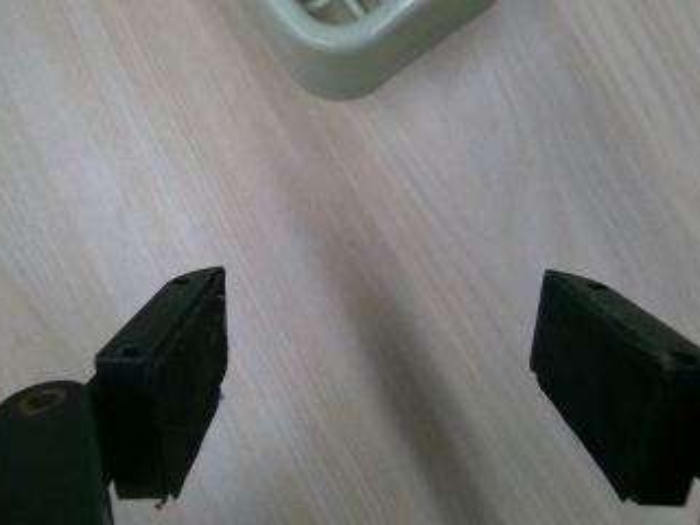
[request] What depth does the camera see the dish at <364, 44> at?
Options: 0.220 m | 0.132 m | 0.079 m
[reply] 0.132 m
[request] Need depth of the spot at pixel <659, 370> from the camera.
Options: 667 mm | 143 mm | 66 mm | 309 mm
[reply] 66 mm
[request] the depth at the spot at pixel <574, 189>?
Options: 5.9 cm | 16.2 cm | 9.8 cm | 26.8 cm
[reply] 16.2 cm
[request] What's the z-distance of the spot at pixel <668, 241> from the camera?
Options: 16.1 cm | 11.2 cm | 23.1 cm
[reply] 16.1 cm
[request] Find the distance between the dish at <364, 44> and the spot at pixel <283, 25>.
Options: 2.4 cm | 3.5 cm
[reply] 2.4 cm
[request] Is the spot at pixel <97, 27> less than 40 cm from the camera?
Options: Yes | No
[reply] Yes
